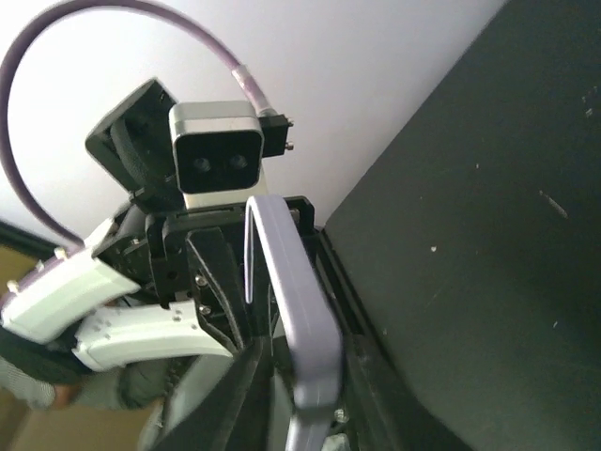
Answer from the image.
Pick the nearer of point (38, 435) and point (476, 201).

point (476, 201)

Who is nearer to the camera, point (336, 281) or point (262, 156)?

point (262, 156)

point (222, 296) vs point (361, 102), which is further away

point (361, 102)

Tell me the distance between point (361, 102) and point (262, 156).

approximately 20.1 inches

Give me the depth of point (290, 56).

approximately 23.4 inches

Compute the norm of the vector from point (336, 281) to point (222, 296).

approximately 15.8 inches

